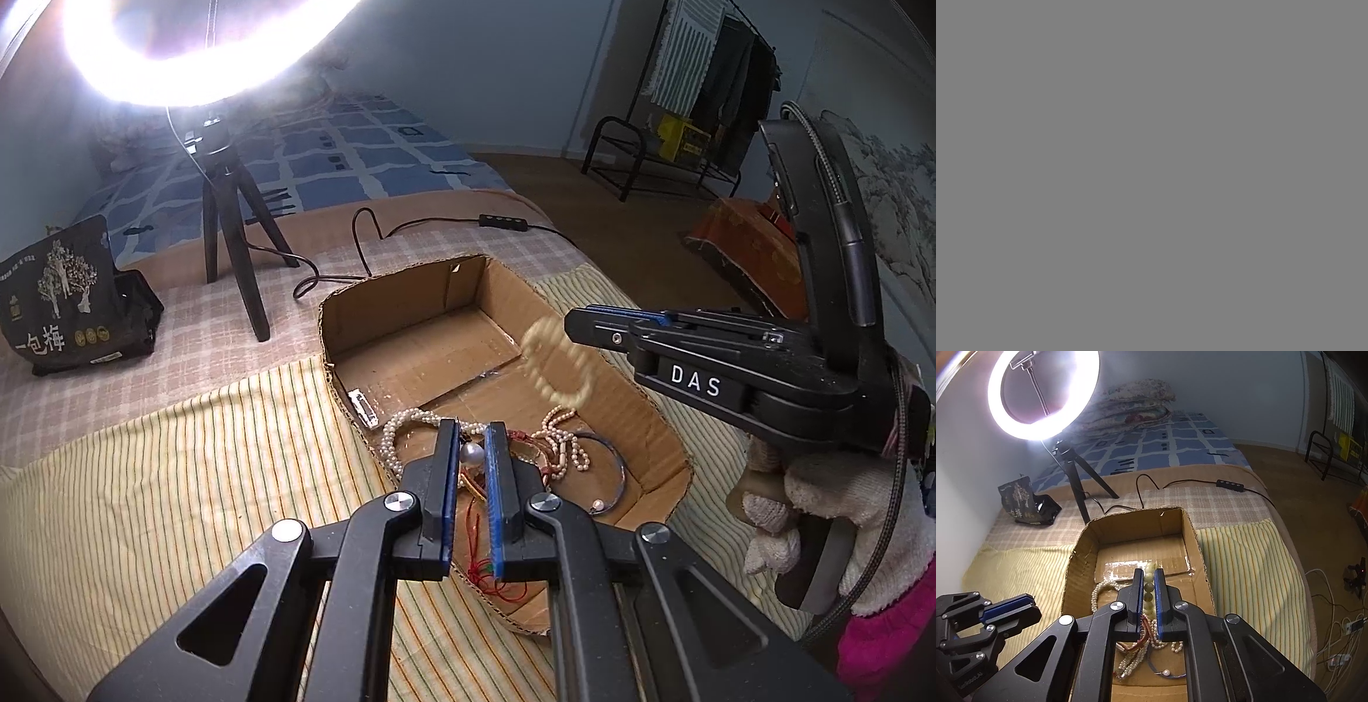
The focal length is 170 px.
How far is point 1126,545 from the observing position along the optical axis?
0.294m

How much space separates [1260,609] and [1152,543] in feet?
0.687

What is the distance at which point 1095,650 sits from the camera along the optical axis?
1.95 inches

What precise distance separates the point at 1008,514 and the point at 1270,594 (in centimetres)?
84.8

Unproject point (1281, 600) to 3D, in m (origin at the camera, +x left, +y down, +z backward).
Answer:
(-0.196, 0.103, -0.172)

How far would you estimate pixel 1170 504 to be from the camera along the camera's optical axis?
1.164ft

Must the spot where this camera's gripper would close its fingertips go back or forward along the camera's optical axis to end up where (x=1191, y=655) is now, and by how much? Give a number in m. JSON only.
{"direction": "back", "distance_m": 0.081}

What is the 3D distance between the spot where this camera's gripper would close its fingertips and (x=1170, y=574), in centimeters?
12.1

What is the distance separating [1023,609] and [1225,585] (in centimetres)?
24.3

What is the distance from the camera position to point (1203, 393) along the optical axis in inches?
38.88

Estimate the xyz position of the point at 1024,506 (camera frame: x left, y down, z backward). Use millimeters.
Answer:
(347, -66, -367)

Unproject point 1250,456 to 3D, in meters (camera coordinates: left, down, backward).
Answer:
(-0.857, -0.624, -1.110)

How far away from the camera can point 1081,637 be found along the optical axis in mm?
63

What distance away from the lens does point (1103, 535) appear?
0.941ft

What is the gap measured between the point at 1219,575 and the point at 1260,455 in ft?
4.762

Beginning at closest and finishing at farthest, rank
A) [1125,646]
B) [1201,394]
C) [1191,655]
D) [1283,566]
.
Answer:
[1191,655] < [1125,646] < [1283,566] < [1201,394]

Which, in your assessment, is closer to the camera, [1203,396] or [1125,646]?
[1125,646]

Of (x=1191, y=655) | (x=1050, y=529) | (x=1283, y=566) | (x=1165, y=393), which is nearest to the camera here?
(x=1191, y=655)

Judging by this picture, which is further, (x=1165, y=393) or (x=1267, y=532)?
(x=1165, y=393)

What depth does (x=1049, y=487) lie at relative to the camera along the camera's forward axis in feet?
1.937

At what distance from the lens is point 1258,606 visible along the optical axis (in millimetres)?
180

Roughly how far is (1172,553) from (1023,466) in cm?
88.8

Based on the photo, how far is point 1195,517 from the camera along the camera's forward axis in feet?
1.037

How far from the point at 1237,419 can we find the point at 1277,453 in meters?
0.520

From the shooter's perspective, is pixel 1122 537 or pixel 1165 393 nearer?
pixel 1122 537

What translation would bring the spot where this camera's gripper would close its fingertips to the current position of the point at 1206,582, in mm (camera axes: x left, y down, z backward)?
(-63, 20, -41)

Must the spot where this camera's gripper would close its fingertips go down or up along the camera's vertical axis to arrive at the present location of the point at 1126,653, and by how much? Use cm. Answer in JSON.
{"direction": "down", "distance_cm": 12.4}
